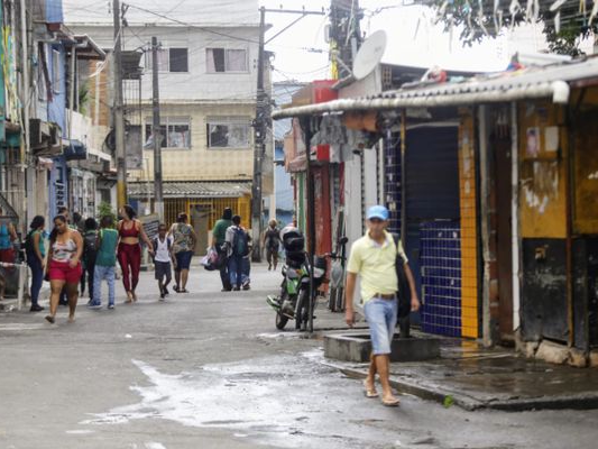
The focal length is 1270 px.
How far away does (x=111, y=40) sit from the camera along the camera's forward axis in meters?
60.1

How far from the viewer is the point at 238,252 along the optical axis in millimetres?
27227

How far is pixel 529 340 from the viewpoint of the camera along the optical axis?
13.8 meters

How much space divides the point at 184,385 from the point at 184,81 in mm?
48573

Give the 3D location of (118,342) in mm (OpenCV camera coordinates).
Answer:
(-2366, 1550, 16670)

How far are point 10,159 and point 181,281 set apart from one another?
189 inches

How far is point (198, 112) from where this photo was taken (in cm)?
6003

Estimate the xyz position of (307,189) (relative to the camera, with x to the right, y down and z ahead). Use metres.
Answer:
(0.12, -0.47, 16.94)

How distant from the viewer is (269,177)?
201 feet

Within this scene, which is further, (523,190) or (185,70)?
(185,70)

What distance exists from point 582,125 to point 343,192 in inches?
365

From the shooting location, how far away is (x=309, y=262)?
17203 millimetres

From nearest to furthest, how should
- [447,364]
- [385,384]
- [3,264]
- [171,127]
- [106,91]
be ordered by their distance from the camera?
[385,384], [447,364], [3,264], [106,91], [171,127]

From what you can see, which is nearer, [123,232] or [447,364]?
[447,364]

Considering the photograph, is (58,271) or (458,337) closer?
(458,337)

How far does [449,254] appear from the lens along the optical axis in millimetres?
15888

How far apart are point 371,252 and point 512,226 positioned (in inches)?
138

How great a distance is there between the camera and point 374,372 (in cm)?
1147

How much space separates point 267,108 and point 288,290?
3695cm

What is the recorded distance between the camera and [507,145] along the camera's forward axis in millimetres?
14682

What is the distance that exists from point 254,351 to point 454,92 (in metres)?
4.67

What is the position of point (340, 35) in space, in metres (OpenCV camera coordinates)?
(0.76, -3.48, 23.40)

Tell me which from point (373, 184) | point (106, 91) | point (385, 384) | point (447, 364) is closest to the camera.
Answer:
point (385, 384)
